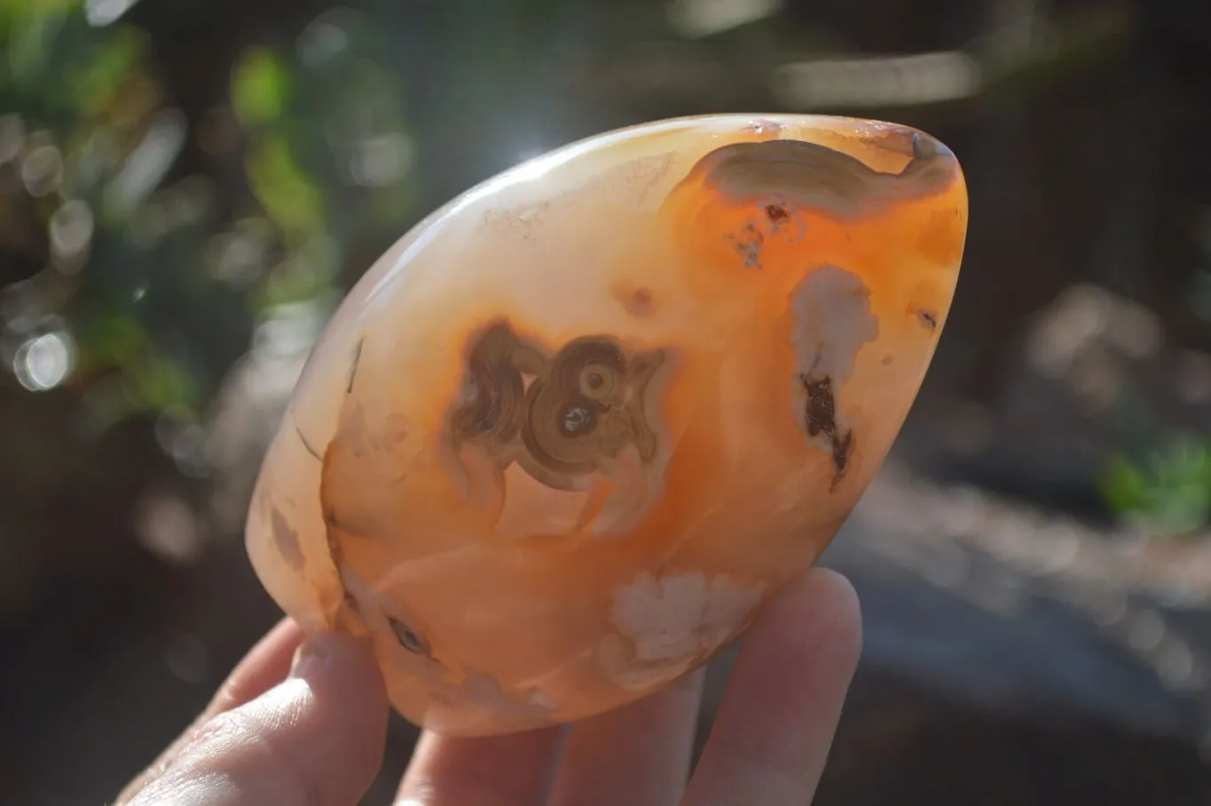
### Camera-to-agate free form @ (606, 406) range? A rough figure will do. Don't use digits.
nine inches

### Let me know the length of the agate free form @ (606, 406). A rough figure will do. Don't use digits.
five inches

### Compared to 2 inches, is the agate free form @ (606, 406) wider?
yes

